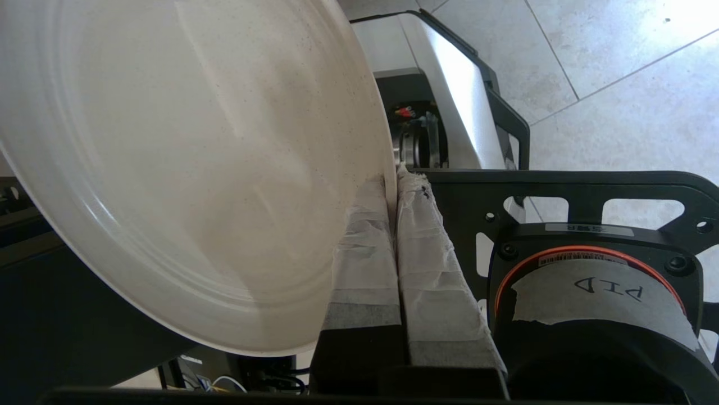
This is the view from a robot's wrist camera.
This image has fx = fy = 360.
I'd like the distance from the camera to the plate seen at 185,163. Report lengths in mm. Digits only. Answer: 197
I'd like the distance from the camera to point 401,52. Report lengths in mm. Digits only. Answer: 642
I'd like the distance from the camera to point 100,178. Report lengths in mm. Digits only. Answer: 191
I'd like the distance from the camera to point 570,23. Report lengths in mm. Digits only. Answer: 742
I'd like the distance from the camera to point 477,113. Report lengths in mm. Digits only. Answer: 651
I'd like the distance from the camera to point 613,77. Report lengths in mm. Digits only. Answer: 750
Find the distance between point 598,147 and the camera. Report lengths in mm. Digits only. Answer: 816
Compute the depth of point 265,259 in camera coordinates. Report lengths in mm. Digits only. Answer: 200
